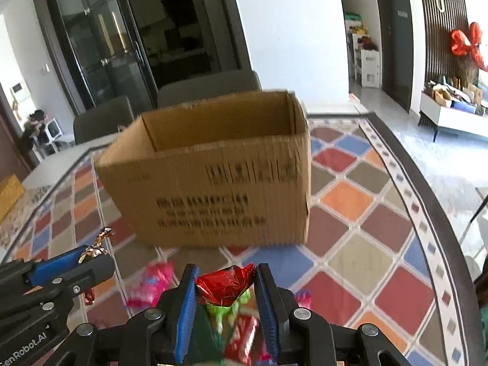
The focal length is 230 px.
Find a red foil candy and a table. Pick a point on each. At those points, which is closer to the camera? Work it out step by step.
Red foil candy: at (225, 283), depth ~ 10.8 cm
Table: at (354, 261), depth ~ 24.1 cm
Depths: 10.8 < 24.1
Closer: red foil candy
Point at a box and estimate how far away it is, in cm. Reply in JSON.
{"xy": [216, 174], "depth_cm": 21.0}
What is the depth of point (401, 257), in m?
0.222
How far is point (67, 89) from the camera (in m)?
1.432
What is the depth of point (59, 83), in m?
1.382
